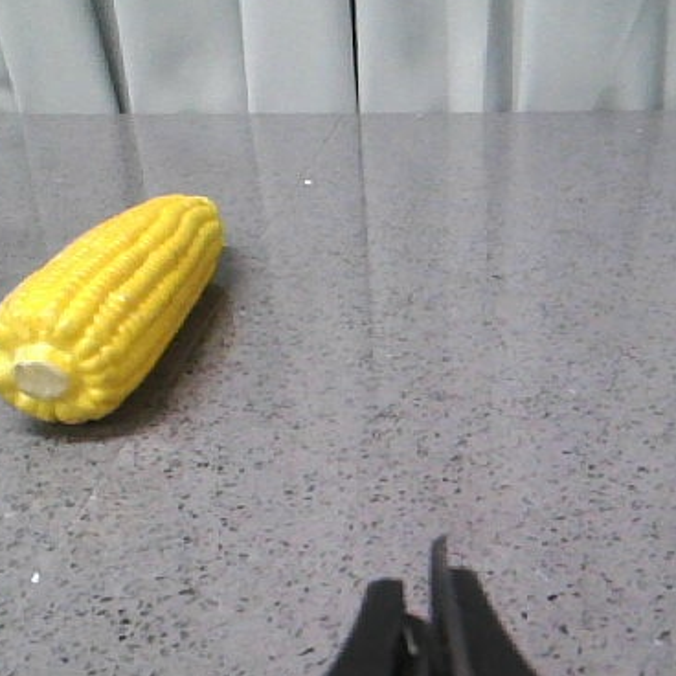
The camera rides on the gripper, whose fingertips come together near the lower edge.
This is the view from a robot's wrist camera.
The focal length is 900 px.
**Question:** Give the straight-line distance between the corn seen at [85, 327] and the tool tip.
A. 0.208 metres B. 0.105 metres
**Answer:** A

